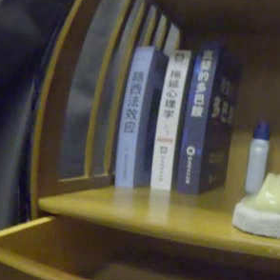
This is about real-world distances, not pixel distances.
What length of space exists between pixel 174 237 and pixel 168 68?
325 mm

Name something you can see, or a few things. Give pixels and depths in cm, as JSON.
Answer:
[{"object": "countertop", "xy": [209, 224], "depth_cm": 28.6}]

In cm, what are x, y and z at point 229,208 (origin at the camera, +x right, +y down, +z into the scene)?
(11.1, 9.7, 36.6)

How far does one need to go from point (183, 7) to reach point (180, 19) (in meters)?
0.057

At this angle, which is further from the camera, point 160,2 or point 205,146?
point 160,2

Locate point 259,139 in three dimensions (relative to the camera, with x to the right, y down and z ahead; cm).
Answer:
(19.0, -0.3, 47.5)

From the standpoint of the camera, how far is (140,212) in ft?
1.061

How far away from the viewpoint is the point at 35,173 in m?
0.345

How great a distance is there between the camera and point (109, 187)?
46.0 centimetres

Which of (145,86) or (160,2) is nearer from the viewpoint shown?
(145,86)

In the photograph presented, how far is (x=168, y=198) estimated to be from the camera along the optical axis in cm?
40.7

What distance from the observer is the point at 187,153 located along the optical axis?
45.8cm

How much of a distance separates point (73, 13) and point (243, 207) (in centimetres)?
32.8

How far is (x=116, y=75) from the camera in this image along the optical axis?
1.596ft

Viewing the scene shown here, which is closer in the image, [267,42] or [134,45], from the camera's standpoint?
[134,45]

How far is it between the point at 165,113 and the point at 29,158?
1.245 ft

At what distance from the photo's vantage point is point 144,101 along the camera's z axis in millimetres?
484

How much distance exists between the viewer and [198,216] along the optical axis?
1.039ft
